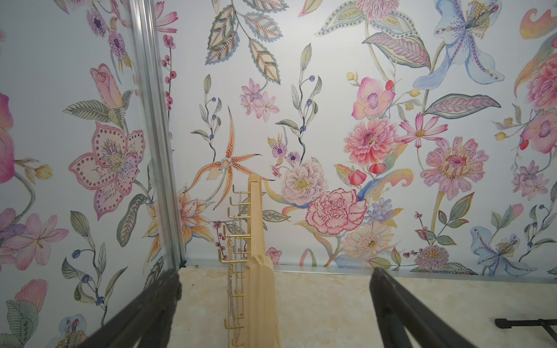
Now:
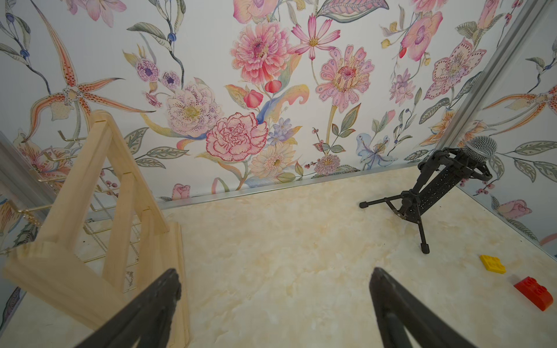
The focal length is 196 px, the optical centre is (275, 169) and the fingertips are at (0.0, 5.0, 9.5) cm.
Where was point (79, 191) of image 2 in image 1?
[260, 226]
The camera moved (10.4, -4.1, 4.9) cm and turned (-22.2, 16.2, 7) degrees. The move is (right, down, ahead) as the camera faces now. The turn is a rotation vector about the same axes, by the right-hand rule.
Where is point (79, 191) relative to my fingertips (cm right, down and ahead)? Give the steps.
Match in image 1: (260, 226)
Lens distortion: small
Without the rotation = (260, 226) rotated by (22.2, -16.2, -7) degrees = (205, 154)
Parallax in x = 205 − 79 = 126 px
Pixels from centre = 205 − 275 = -70 px
Depth = (focal length × move right − pixels from centre × move ahead) / parallax = (196 × 10.4 − (-70) × 4.9) / 126 = (2038.4 − (-343)) / 126 = 2381.4 / 126 = 18.9 cm
Right of the camera ≈ -19.0 cm
Down from the camera ≈ 2.0 cm
Offset = (right, down, depth) − fingertips = (-19.0, 2.0, 18.9) − (0.0, 5.0, 9.5) = (-19.0, -3.0, 9.4) cm
If I closed now, would that point be between the fingertips? no
